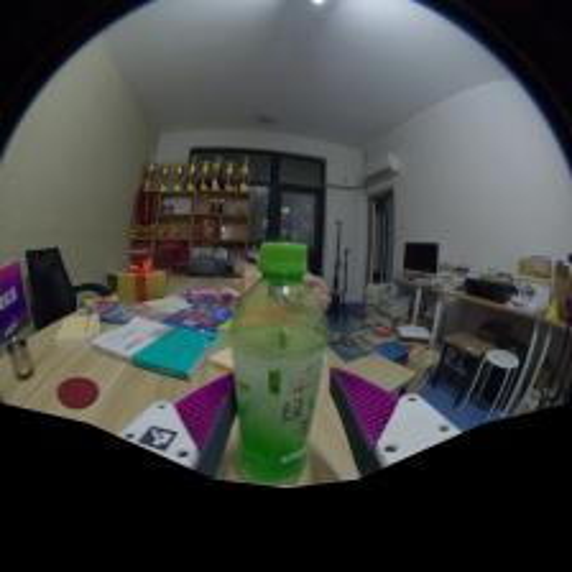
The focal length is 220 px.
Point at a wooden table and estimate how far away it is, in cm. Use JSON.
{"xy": [116, 384], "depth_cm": 23.9}
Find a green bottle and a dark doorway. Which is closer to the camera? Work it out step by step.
Green bottle: at (279, 366), depth ≈ 9.8 cm
Dark doorway: at (300, 205), depth ≈ 347.9 cm
Depths: 9.8 < 347.9
Closer to the camera: green bottle
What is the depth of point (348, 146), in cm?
342.6
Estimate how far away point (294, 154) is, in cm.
327.6
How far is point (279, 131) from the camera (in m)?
3.050
